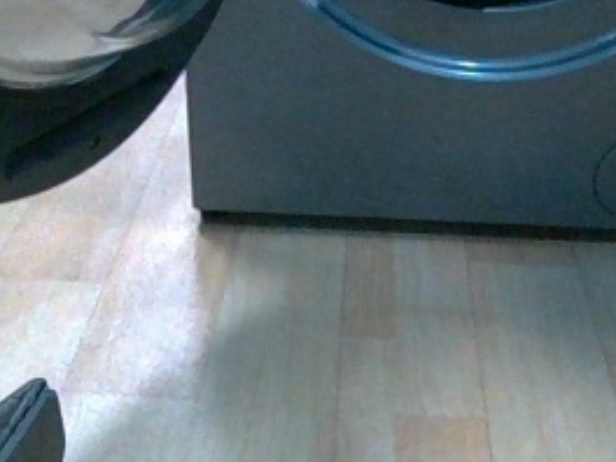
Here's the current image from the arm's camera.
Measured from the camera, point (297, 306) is 97 cm away.
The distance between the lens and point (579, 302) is 100 cm.
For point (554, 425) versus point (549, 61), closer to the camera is point (554, 425).
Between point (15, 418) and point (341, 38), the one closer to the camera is point (15, 418).
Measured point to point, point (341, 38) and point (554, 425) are 45 cm apart.
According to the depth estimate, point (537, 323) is 96 cm from the camera.
